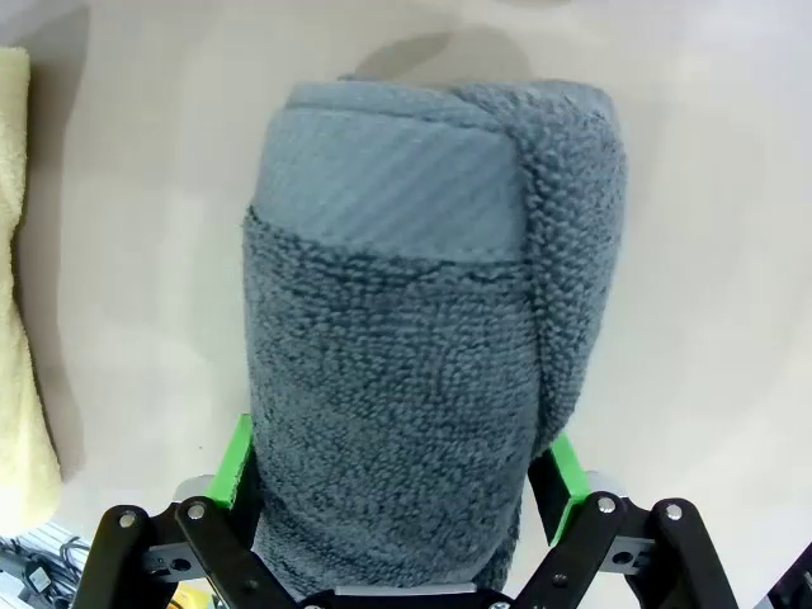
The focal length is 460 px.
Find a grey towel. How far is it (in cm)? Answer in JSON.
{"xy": [433, 231], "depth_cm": 7.9}
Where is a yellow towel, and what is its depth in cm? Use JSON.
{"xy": [29, 470], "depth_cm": 15.8}
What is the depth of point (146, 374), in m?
0.160
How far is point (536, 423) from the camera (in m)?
0.098
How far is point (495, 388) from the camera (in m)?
0.089
